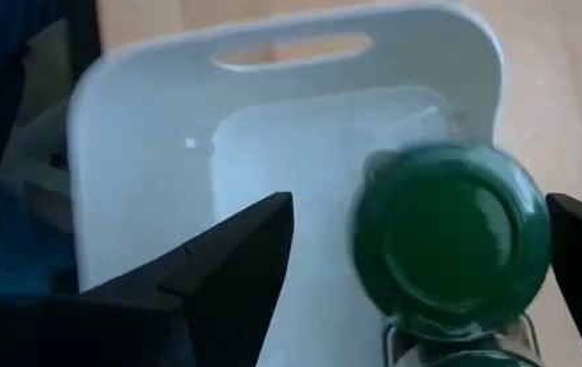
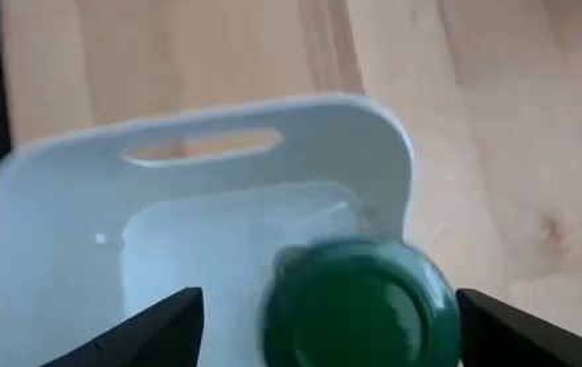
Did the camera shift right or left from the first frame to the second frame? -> Right.
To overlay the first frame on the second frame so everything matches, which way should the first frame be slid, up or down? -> Down.
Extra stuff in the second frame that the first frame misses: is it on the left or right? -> Right.
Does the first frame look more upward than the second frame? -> No.
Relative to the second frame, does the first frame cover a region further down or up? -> Down.
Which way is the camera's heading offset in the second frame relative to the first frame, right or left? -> Right.
